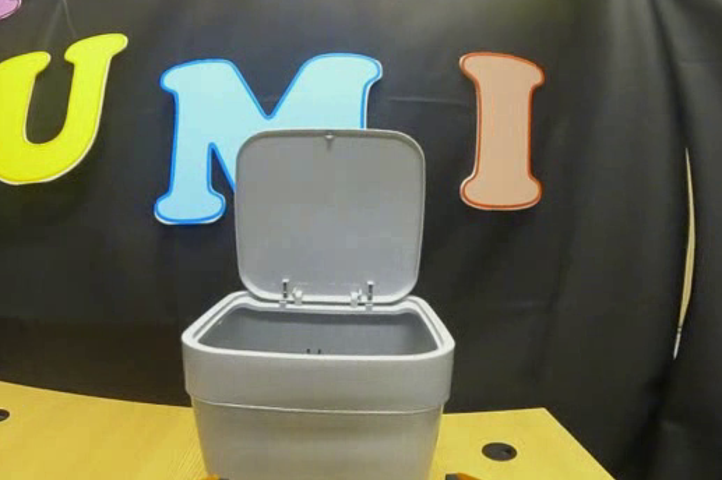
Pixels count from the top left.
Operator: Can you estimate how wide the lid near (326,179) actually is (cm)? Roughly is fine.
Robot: The breadth of the lid near (326,179) is about 18cm.
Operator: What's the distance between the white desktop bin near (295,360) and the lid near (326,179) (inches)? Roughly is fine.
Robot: Taking depth into account, the white desktop bin near (295,360) and the lid near (326,179) are 9in apart.
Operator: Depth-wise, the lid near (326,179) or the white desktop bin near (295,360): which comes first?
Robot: Between the lid near (326,179) and the white desktop bin near (295,360), the one more in the foreground is the white desktop bin.
